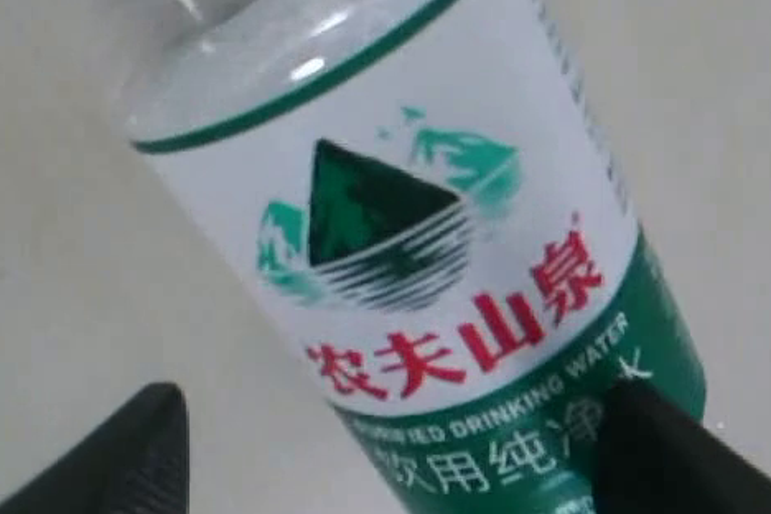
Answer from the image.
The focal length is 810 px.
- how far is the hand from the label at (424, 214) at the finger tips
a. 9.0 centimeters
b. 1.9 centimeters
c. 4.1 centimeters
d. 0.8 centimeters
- c
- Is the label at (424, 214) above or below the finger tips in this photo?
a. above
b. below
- a
